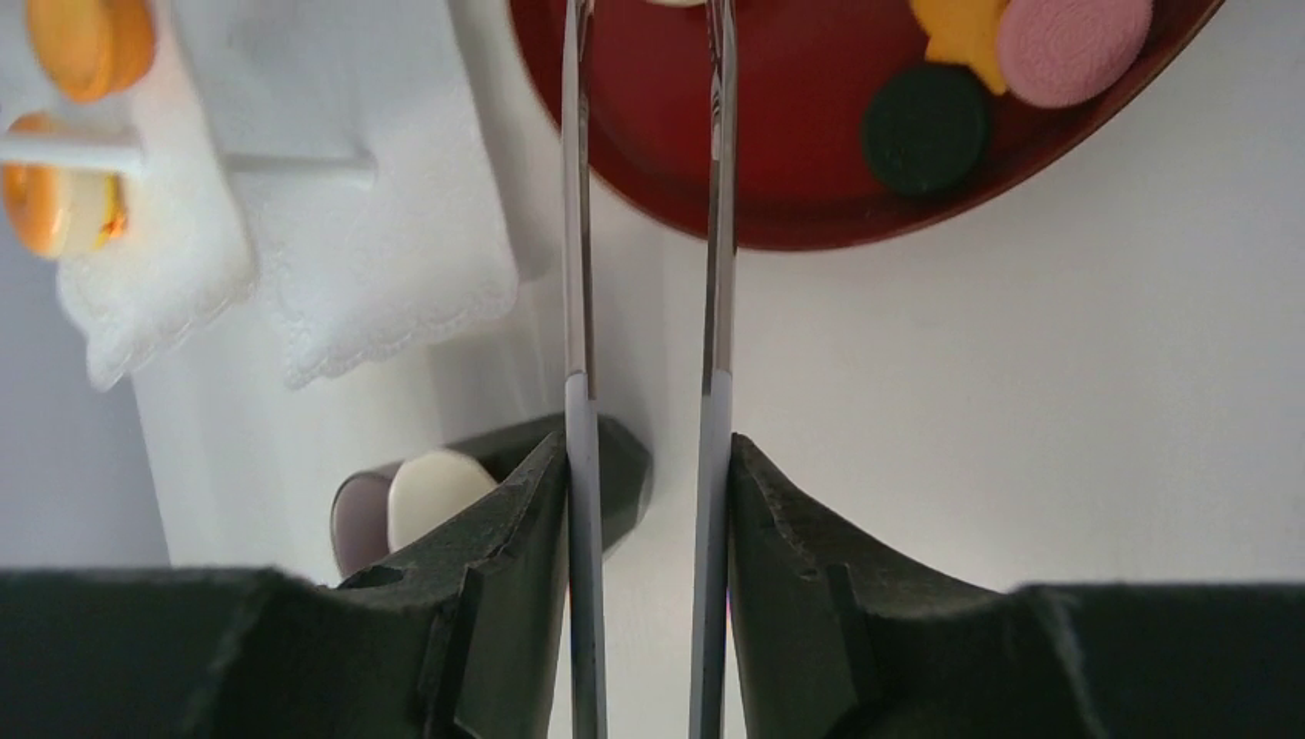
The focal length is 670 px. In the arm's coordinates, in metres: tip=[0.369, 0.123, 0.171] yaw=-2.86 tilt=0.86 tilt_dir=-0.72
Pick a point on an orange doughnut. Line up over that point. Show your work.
Orange doughnut: pixel (65, 211)
Where the gripper would land: (852, 345)
Gap right in the picture ≈ -0.327 m
Gap up in the picture ≈ 0.057 m
Picture right, in the arm's axes = (cos(yaw), sin(yaw)) = (cos(-2.86), sin(-2.86)) = (-0.961, -0.278)
Picture up, in the arm's axes = (-sin(yaw), cos(yaw)) = (0.278, -0.961)
Move = gap right * picture right + gap up * picture up = -0.327 * (-0.961, -0.278) + 0.057 * (0.278, -0.961) = (0.330, 0.036) m
New position = tip + move = (0.369, 0.123) + (0.330, 0.036) = (0.699, 0.159) m
Length of the move = sqrt(0.330^2 + 0.036^2) = 0.332 m
Lined up already (within 0.02 m)? 0.332 >= 0.02, so no
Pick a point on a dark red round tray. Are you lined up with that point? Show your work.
Dark red round tray: pixel (822, 46)
Where the gripper would land: (852, 345)
Gap right in the picture ≈ -0.019 m
Gap up in the picture ≈ 0.122 m
Picture right, in the arm's axes = (cos(yaw), sin(yaw)) = (cos(-2.86), sin(-2.86)) = (-0.961, -0.278)
Picture up, in the arm's axes = (-sin(yaw), cos(yaw)) = (0.278, -0.961)
Move = gap right * picture right + gap up * picture up = -0.019 * (-0.961, -0.278) + 0.122 * (0.278, -0.961) = (0.052, -0.112) m
New position = tip + move = (0.369, 0.123) + (0.052, -0.112) = (0.421, 0.011) m
Length of the move = sqrt(0.052^2 + (-0.112)^2) = 0.123 m
Lined up (within 0.02 m)? 0.123 >= 0.02, so no
